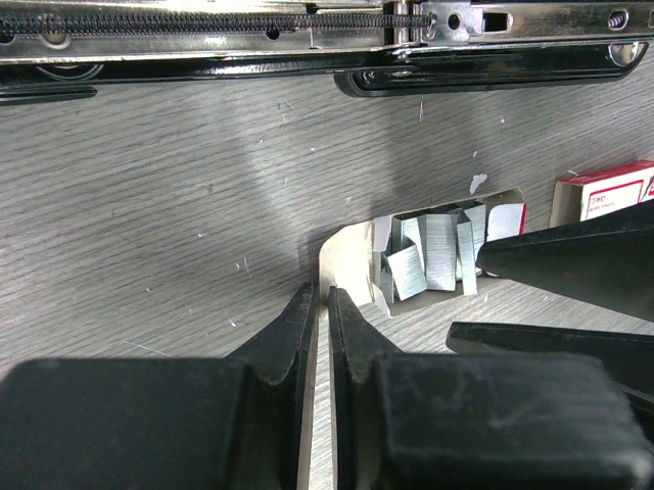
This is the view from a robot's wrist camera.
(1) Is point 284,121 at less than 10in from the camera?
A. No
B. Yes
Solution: B.
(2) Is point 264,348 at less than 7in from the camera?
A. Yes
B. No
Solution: A.
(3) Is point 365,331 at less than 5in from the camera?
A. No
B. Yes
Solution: B.
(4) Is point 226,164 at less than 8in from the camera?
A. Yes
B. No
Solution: A.
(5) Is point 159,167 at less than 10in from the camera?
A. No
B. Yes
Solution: B.
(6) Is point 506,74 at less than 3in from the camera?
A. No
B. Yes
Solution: A.
